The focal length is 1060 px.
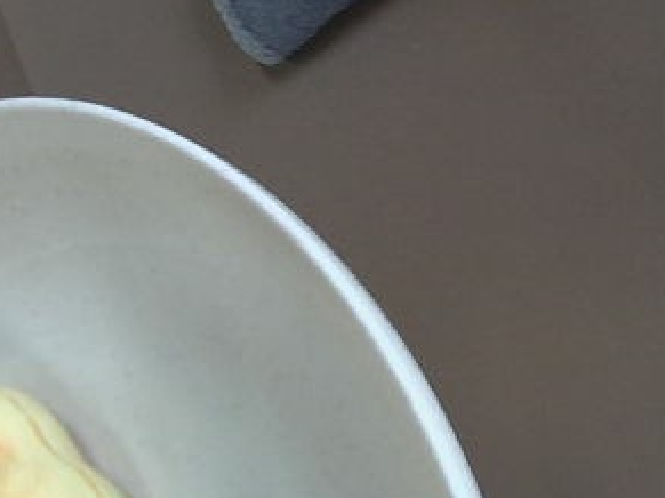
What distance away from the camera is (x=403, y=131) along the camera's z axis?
32.1cm

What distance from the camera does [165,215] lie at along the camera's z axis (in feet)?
0.625

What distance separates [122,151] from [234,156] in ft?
0.532

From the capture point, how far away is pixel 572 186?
0.295 m

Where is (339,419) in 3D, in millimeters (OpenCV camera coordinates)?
(1, 28, 178)

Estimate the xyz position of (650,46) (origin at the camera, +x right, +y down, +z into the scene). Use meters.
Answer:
(0.087, -0.056, 0.282)

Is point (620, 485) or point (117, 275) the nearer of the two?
point (117, 275)

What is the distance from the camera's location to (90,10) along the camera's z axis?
0.377 m

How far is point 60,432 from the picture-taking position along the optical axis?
8.29 inches

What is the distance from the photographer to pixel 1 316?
22.0 centimetres

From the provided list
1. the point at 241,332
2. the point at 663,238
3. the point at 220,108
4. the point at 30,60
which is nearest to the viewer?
the point at 241,332

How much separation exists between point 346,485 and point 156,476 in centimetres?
4.4

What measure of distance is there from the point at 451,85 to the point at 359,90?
3.1 cm

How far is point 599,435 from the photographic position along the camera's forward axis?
29.6cm

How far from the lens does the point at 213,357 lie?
0.638 feet

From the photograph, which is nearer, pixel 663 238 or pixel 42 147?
pixel 42 147

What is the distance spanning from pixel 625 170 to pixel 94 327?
0.503 feet

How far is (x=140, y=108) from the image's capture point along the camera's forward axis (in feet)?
1.209

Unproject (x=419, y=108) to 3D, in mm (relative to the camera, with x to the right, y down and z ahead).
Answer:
(26, -43, 317)

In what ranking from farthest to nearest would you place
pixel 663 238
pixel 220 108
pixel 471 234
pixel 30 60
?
pixel 30 60 → pixel 220 108 → pixel 471 234 → pixel 663 238

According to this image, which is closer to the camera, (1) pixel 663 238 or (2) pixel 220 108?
(1) pixel 663 238

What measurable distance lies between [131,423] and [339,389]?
0.051 m

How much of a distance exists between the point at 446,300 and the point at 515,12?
3.46 inches
